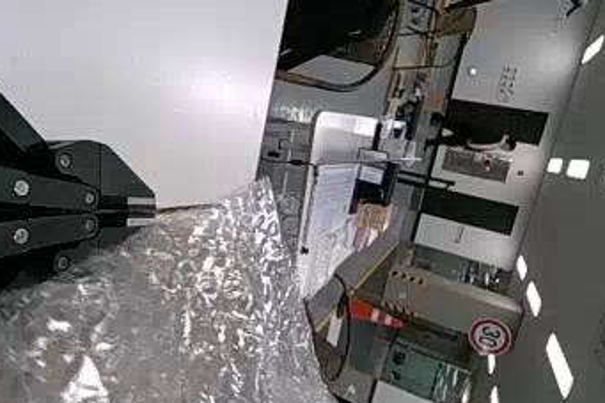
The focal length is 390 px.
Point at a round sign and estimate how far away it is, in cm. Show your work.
Pixel: (490, 334)
Opposite edges: (469, 337), (511, 337)
Span in pixels = 511 - 469 = 42 px
Actual span ≈ 46.2 cm
Depth = focal length × actual span / span in pixels = 390 × 46.2 / 42 = 429.0 cm
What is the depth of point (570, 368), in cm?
431.3
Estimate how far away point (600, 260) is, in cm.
438.8
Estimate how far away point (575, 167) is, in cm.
633.4
